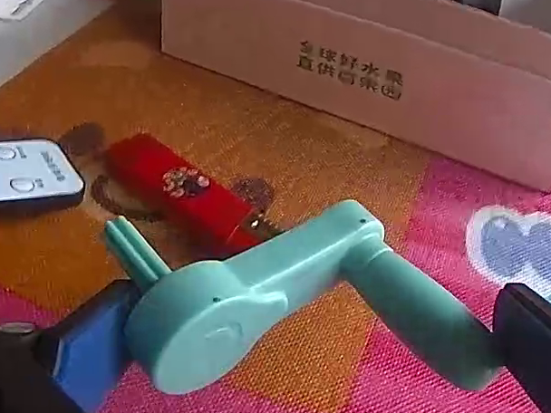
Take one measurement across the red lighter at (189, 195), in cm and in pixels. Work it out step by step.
Physical span ≈ 2.1 cm
Edges: (173, 219), (205, 173)
Span in pixels = √((205 - 173)² + (219 - 173)²) = 56 px
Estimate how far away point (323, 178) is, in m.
0.269
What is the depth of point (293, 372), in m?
0.191
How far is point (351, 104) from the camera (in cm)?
29.6
